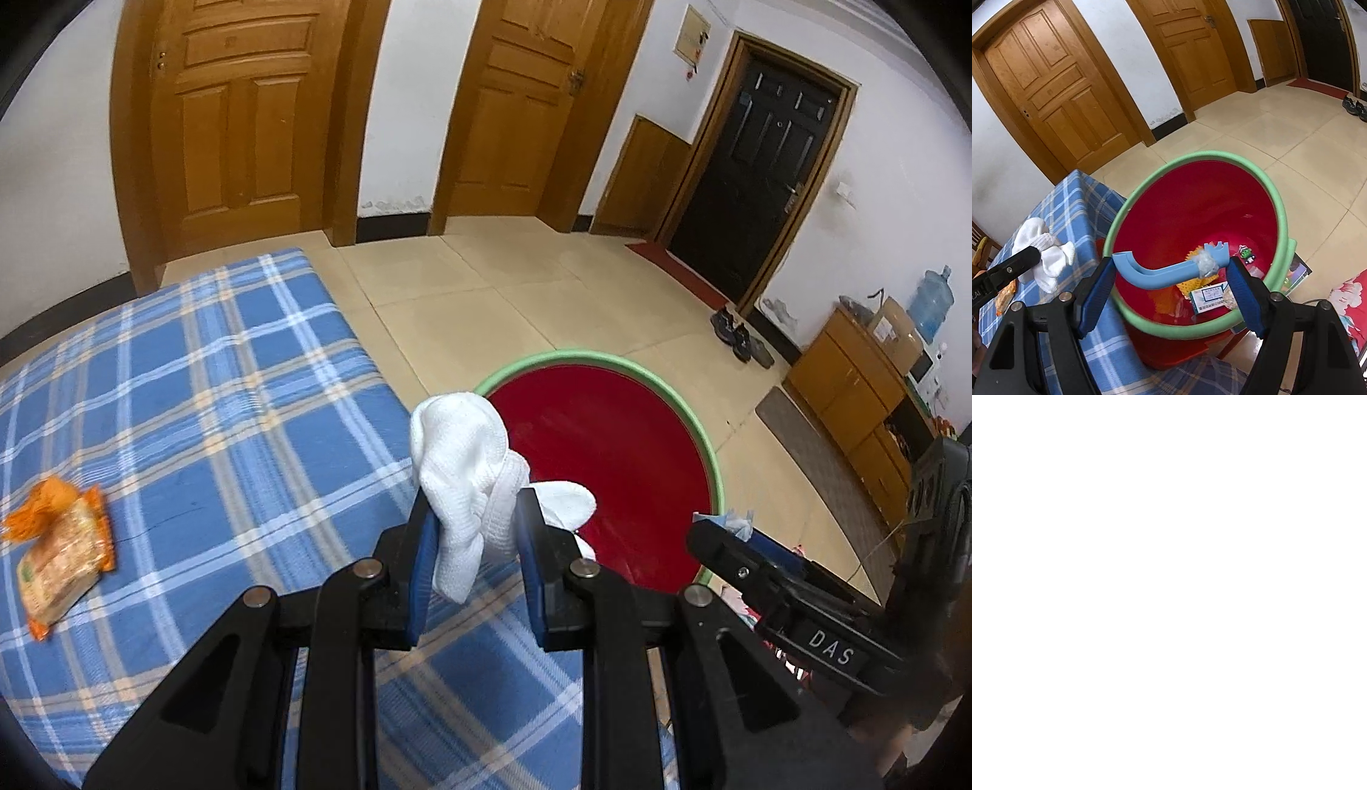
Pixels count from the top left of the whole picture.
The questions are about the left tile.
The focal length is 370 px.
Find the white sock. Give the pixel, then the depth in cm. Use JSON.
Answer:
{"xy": [465, 481], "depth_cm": 11.4}

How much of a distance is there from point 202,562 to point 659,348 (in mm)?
1635

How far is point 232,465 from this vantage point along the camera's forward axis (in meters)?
0.175

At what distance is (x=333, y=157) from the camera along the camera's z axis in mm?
1193

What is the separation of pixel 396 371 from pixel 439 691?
37.61 inches

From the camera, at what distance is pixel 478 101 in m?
1.365

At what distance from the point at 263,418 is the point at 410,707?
0.583ft

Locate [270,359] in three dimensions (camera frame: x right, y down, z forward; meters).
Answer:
(-0.147, -0.030, 0.229)

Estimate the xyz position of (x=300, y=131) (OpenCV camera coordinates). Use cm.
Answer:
(-74.0, -110.8, 109.7)

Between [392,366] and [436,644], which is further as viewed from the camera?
[392,366]

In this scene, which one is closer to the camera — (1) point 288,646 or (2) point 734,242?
(1) point 288,646

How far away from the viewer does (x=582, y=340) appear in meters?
1.351

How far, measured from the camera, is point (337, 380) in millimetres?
230

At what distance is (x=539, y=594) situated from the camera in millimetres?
76

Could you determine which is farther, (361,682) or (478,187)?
(478,187)

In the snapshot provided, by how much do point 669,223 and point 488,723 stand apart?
10.132 ft

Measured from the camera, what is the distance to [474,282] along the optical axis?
4.722 feet

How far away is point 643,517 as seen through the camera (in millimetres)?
370
